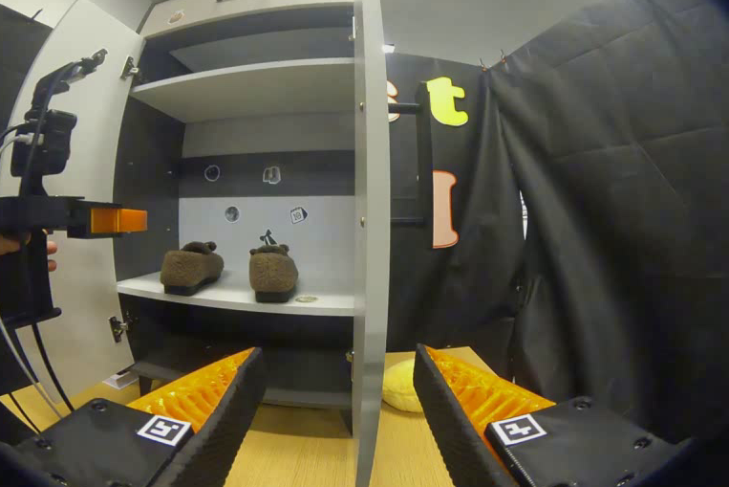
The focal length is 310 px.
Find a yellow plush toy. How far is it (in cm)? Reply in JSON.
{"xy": [400, 397], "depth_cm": 52.7}
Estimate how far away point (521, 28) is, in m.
0.90
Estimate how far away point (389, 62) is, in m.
1.13
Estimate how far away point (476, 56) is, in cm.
113.9
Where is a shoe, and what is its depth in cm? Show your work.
Pixel: (273, 268)
Edge pixels: (249, 273), (297, 273)
Size in the image = 297 − 249 = 48 px
Physical size ≈ 7.8 cm
Distance = focal length × physical size ÷ size in the image = 310 × 7.8 ÷ 48 = 50.4 cm
